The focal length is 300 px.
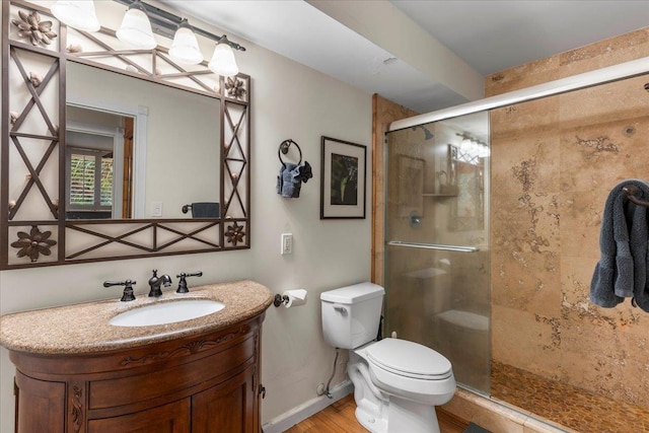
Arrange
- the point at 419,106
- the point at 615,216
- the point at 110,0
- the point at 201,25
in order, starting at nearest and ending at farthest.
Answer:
the point at 615,216 → the point at 110,0 → the point at 201,25 → the point at 419,106

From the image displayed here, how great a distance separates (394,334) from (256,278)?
117cm

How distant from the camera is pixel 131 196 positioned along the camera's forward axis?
1305 mm

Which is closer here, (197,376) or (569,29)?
(197,376)

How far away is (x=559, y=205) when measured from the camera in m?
2.19

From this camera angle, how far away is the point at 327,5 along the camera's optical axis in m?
1.41

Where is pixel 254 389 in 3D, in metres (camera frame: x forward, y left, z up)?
(1.23, 0.28, -0.70)

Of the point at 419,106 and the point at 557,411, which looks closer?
the point at 557,411

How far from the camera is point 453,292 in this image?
2.15 meters

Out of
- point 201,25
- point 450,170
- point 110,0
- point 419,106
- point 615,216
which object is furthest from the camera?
point 419,106

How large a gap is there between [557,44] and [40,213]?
3048 mm

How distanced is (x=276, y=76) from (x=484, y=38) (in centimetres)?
141

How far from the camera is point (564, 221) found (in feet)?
7.09

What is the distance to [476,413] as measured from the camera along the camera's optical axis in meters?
1.88

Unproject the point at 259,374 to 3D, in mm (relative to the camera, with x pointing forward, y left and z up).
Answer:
(1293, 277, -671)

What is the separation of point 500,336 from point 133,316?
258 cm

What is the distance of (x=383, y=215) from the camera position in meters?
2.46

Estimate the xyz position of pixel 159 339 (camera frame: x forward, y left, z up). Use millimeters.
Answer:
(896, 484, -360)

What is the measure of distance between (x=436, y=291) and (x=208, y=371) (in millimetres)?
1726

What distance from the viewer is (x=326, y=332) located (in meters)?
2.00

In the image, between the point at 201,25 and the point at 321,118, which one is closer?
the point at 201,25

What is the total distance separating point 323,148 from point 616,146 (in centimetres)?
189

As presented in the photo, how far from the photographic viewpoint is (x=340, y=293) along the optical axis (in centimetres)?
198
